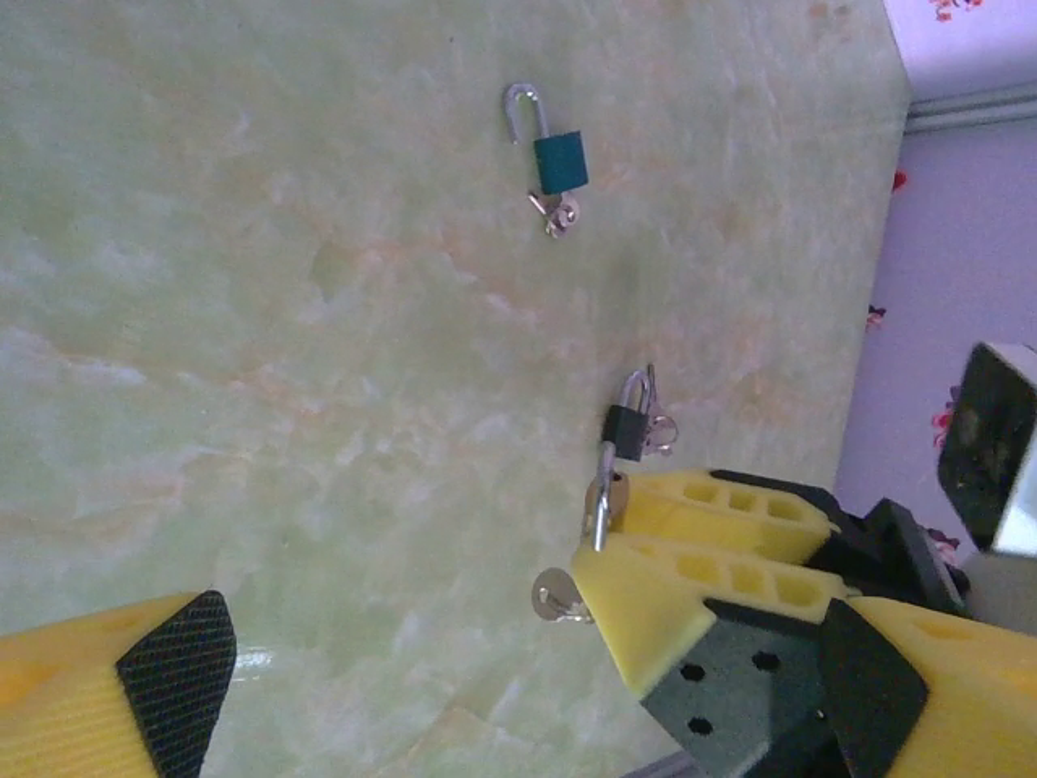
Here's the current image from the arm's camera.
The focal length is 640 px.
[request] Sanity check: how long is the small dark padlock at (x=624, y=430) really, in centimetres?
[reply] approximately 5.1 cm
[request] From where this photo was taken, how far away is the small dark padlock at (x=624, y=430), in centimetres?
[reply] approximately 35.0 cm
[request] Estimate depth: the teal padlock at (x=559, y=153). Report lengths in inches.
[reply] approximately 11.2 in
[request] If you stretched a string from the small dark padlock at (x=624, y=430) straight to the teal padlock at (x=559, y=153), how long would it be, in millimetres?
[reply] approximately 149 mm
